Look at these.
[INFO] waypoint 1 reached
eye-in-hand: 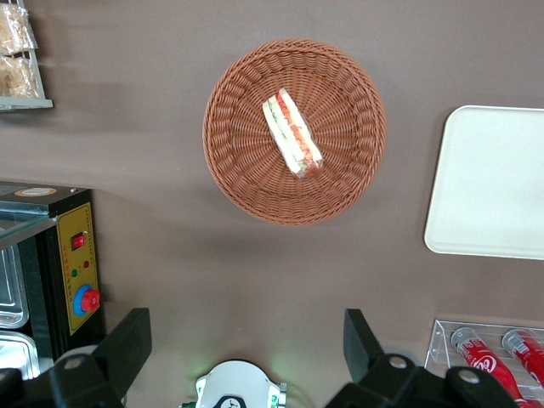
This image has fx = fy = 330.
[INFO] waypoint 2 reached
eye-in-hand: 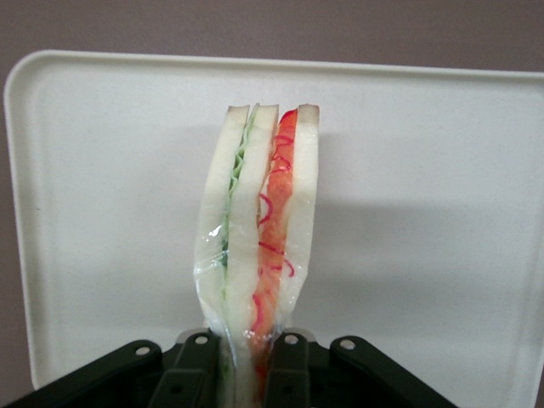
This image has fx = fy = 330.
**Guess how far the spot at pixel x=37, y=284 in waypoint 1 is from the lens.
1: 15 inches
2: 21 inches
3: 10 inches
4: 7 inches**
2

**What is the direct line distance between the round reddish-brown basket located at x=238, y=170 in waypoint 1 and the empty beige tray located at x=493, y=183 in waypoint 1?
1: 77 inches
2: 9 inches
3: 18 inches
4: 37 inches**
3

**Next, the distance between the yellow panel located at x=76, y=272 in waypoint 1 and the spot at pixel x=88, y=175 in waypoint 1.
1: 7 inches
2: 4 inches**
1

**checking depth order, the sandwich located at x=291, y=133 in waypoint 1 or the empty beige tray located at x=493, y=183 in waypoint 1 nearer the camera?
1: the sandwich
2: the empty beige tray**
1

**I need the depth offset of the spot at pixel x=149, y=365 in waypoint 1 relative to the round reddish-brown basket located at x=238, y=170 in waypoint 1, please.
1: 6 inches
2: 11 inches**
1

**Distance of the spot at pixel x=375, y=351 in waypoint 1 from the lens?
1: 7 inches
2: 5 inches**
2

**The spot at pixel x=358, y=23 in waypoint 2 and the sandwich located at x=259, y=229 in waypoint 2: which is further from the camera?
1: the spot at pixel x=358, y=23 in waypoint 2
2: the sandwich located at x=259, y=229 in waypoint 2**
1

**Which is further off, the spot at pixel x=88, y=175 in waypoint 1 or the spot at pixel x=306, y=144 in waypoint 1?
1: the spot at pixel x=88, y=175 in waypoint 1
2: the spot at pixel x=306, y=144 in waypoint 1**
1

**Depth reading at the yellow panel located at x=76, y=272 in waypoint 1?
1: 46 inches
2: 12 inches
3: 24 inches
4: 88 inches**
3

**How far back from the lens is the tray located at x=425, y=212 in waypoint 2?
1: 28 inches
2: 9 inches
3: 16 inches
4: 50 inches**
2

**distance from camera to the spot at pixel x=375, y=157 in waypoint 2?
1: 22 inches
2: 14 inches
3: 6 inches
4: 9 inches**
4

